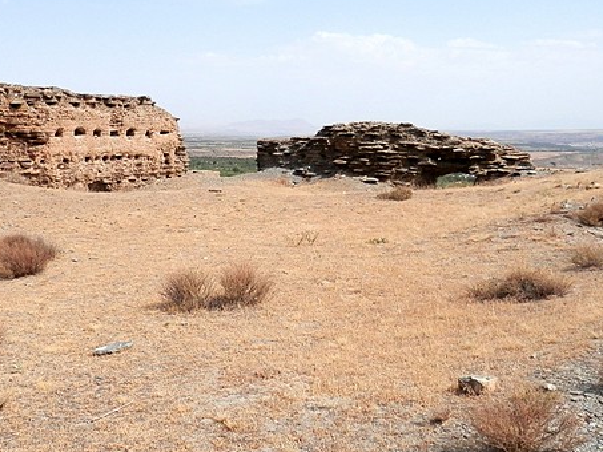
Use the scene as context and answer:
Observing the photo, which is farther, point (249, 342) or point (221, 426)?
point (249, 342)

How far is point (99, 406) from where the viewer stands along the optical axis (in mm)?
5118

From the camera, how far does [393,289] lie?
29.7 feet

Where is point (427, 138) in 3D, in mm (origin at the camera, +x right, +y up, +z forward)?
(5270, 3694, 26769)

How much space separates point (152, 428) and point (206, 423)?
0.43 metres

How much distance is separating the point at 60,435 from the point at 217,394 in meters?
1.38

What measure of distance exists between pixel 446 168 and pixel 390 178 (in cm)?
231

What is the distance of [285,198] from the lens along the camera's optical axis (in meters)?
20.3

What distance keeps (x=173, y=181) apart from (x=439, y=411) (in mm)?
20119

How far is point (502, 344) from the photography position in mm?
6523

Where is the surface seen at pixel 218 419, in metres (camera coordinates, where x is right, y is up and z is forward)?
(-0.67, -1.55, 4.90)

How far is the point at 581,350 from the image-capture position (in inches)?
244

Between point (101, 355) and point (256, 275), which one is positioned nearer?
point (101, 355)

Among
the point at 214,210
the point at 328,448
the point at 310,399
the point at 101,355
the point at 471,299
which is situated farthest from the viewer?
the point at 214,210

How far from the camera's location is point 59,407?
506 centimetres

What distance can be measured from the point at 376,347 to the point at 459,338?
0.94 meters

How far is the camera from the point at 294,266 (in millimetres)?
10686

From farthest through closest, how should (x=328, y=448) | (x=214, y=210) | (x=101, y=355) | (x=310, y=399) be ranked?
(x=214, y=210) → (x=101, y=355) → (x=310, y=399) → (x=328, y=448)

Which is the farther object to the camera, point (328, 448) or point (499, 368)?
point (499, 368)

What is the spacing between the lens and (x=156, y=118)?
947 inches

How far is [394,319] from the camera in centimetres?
757

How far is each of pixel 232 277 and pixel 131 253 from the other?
4.23 meters

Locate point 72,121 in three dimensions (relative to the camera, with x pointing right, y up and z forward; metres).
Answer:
(-7.77, 3.55, 20.16)
